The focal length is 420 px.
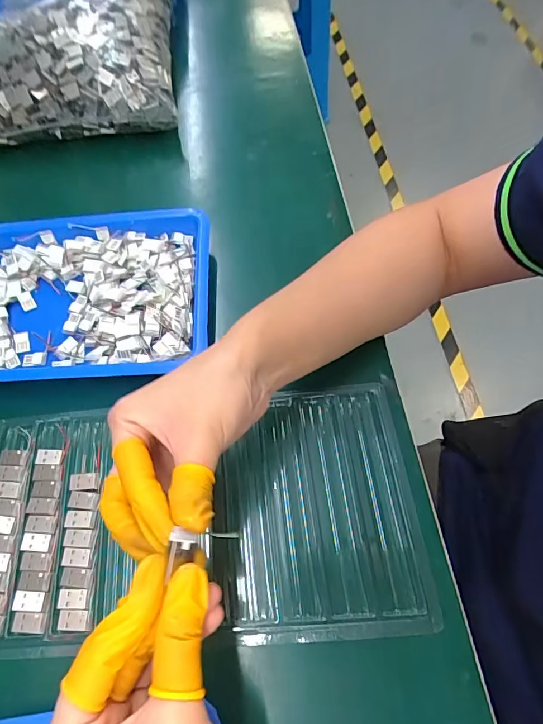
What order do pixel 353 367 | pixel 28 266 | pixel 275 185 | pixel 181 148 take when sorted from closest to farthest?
pixel 353 367
pixel 28 266
pixel 275 185
pixel 181 148

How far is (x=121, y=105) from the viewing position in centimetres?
46.1

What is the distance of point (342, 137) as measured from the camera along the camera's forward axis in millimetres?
1781

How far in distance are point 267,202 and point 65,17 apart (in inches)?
11.19

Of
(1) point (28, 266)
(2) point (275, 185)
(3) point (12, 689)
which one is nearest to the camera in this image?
(3) point (12, 689)

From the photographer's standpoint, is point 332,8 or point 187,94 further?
point 332,8

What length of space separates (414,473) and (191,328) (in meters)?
0.20

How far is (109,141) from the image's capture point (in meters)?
0.49

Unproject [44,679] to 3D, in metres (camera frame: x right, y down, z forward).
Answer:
(-0.136, 0.190, 0.213)

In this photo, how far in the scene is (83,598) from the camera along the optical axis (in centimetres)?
23.3

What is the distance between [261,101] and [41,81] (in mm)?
234

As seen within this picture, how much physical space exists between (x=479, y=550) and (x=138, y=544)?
0.32 meters

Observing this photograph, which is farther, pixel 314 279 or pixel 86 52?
pixel 86 52

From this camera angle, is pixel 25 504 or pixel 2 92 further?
pixel 2 92

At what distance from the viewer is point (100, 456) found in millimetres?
288

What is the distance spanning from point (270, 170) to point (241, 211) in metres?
0.07

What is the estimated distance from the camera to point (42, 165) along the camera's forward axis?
49.2 cm

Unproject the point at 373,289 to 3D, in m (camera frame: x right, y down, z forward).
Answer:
(0.065, -0.044, 0.300)

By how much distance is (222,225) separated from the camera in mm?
424

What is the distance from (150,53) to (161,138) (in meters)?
0.08

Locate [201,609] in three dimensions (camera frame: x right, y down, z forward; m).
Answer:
(-0.028, 0.099, 0.153)

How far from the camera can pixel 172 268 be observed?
14.79 inches

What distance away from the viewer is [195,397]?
0.21 meters
